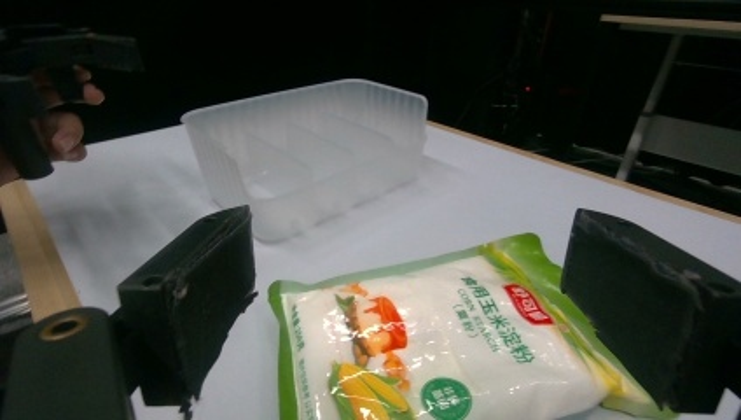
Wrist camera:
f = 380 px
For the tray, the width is 24.2 centimetres.
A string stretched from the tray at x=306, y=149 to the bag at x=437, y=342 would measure 27.1 centimetres.
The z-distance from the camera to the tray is 42.4 centimetres.
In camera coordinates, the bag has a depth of 22.4 centimetres.
